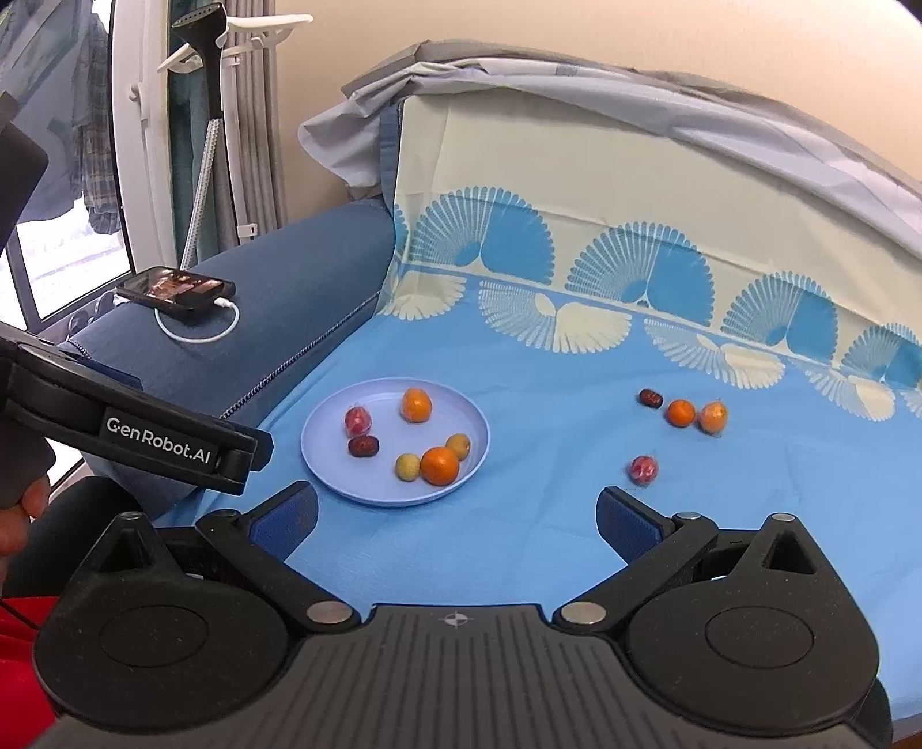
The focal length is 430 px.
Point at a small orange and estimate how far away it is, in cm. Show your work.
Pixel: (439, 466)
Edge pixels: (419, 466), (459, 466)
Size in the image = 459 - 419 = 40 px
Actual size ≈ 3.8 cm
Distance from the camera = focal length * actual size / size in the image = 430 * 3.8 / 40 = 40.9 cm
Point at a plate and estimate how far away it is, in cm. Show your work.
Pixel: (363, 479)
Edge pixels: (301, 442), (488, 442)
Size in the image = 488 - 301 = 187 px
Actual size ≈ 19.9 cm
Distance from the camera = focal length * actual size / size in the image = 430 * 19.9 / 187 = 45.8 cm
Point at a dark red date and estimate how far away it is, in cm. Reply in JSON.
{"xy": [363, 446], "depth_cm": 43.4}
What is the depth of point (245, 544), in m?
0.074
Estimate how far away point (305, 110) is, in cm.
93.1
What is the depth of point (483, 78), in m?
0.631
